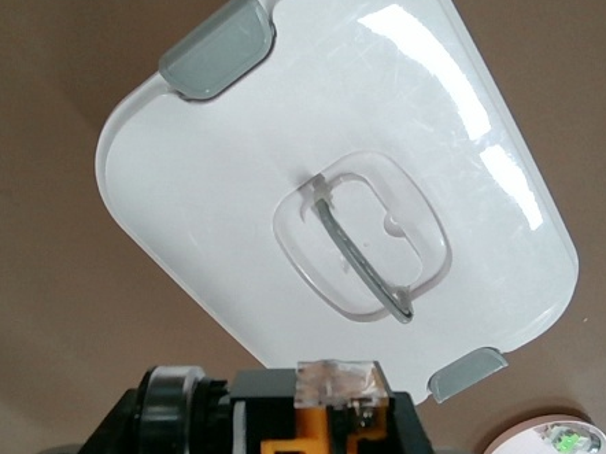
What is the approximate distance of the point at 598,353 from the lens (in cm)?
65.1

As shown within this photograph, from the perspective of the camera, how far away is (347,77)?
300mm

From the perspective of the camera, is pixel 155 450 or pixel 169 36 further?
pixel 169 36

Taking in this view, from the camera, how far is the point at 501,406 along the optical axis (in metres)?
0.676

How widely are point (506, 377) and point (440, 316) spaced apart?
320mm

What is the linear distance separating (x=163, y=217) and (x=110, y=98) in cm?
16.6

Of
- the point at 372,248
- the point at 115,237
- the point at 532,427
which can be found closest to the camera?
the point at 372,248

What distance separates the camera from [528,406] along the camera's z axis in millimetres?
682

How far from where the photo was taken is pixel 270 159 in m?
0.319

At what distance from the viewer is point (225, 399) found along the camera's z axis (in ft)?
0.458

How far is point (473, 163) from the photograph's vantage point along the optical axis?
33.7 cm

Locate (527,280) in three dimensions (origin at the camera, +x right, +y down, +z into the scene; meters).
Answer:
(0.163, 0.039, 0.385)

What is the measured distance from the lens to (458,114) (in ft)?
1.045

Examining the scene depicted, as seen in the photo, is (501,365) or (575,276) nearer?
(575,276)

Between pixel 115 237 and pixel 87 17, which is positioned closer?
pixel 87 17

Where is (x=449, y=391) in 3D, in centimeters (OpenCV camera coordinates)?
(11.7, 13.2, 42.6)

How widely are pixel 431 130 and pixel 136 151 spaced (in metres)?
0.176

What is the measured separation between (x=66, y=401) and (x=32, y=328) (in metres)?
0.104

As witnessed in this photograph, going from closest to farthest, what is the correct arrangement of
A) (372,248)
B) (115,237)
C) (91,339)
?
1. (372,248)
2. (115,237)
3. (91,339)

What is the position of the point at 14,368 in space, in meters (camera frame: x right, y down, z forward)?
(-0.306, 0.150, 0.558)

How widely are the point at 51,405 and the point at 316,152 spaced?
0.463 meters

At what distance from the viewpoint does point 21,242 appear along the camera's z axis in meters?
0.491

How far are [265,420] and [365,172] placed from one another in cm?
22.3
